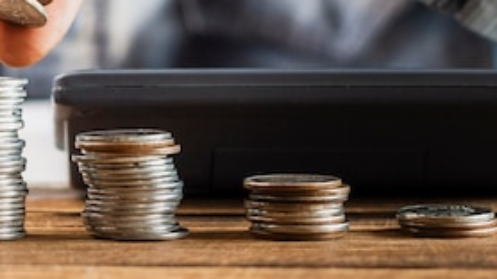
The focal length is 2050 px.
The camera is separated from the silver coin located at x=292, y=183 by 516 millimetres.
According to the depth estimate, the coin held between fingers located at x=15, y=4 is 558 millimetres from the camera.
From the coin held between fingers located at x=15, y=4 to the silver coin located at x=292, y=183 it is 93 millimetres.
